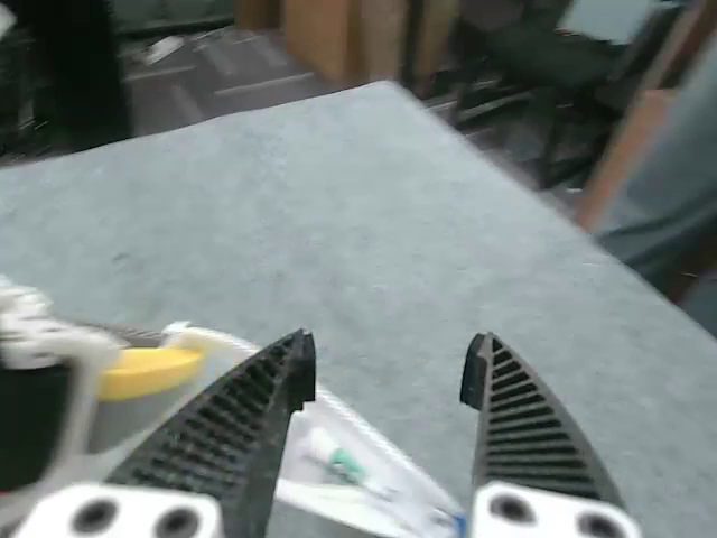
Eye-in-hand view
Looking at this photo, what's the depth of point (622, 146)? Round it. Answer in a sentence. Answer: The depth of point (622, 146) is 109cm.
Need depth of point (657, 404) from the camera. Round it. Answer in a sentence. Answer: The range from the camera to point (657, 404) is 39cm.
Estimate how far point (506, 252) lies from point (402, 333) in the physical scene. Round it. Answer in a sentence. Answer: The 3D distance between point (402, 333) and point (506, 252) comes to 15cm.
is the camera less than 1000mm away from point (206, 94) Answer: no
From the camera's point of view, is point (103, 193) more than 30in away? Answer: no
